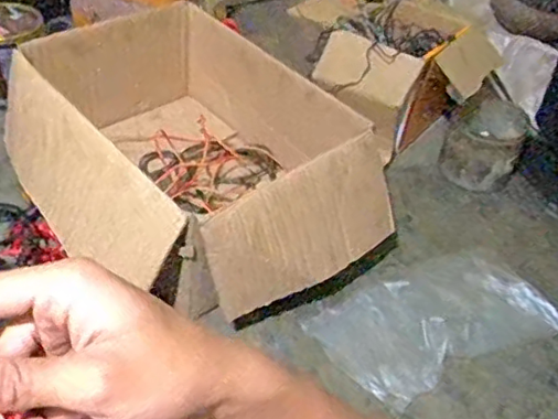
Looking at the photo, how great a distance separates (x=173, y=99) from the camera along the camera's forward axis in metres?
1.28

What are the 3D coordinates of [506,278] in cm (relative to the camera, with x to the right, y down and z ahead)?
(36.0, 10.9, 103.5)

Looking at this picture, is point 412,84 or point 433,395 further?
point 412,84

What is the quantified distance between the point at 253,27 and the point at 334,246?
76.7cm

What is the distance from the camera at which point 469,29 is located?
1.23 m

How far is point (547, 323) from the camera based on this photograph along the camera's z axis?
991 mm

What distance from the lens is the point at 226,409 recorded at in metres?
0.31

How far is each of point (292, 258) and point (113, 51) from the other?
1.884ft

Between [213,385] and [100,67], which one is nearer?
[213,385]

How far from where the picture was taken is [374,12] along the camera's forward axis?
1.33m

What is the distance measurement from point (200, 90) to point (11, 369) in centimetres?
106.7

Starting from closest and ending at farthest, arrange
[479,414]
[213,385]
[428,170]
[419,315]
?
[213,385]
[479,414]
[419,315]
[428,170]

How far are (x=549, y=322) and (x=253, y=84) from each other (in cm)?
63.4

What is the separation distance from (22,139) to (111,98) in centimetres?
24.7

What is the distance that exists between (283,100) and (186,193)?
23.5 centimetres

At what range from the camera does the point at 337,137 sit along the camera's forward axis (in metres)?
1.04

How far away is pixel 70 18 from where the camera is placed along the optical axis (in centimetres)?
142.3

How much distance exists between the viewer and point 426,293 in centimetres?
100.9

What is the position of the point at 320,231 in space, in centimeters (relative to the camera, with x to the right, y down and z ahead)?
(5.9, 3.1, 92.8)

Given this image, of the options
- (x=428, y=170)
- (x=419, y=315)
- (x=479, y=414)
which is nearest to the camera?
(x=479, y=414)

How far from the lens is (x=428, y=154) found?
1.23 metres

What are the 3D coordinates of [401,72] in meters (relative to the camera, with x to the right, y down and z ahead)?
(0.219, -0.245, 1.152)

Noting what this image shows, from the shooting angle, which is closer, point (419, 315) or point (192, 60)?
point (419, 315)
